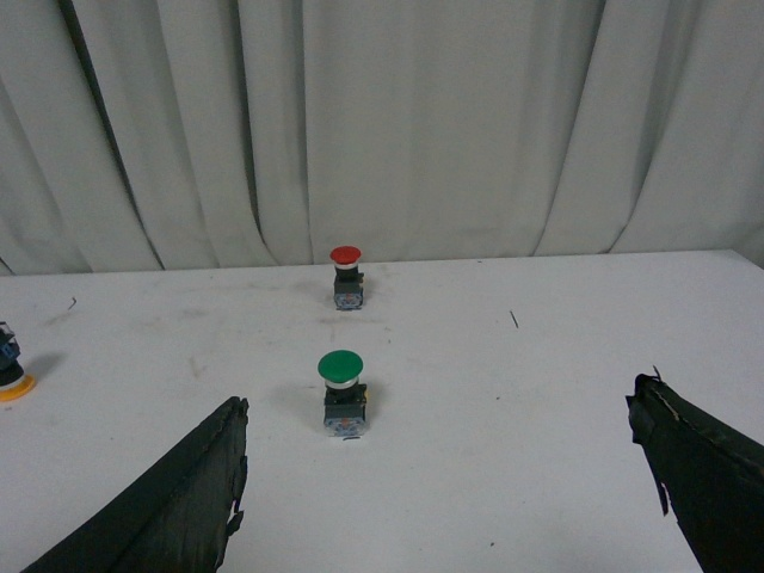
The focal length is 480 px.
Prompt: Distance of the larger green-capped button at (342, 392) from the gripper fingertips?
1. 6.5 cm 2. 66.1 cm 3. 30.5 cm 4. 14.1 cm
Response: 3

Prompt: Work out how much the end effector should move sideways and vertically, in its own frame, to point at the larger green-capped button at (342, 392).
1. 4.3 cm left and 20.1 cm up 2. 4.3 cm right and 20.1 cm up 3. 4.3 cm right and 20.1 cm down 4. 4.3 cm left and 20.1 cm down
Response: 4

